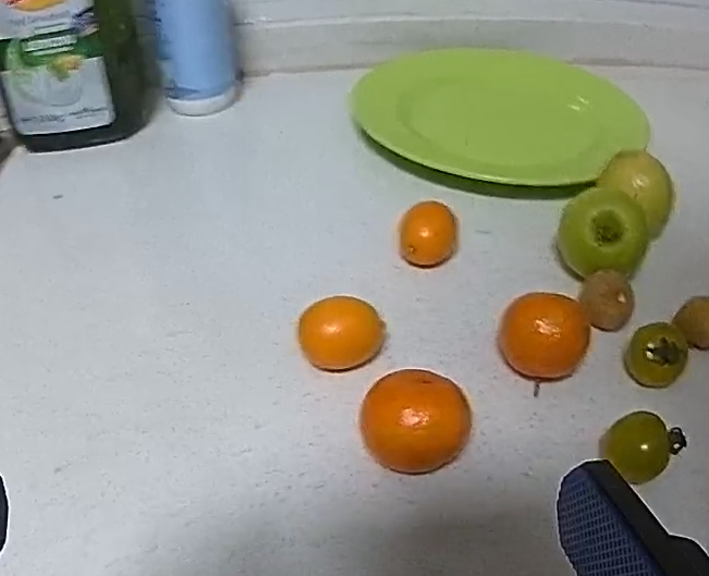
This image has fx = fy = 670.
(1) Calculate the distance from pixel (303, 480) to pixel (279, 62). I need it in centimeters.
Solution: Approximately 41.8 centimeters
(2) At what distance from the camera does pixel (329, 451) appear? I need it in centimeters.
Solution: Approximately 27.0 centimeters
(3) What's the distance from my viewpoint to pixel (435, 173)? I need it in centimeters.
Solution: Approximately 43.6 centimeters
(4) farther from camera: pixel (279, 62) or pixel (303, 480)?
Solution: Pixel (279, 62)
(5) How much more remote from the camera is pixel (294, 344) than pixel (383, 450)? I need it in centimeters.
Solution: Approximately 7.1 centimeters
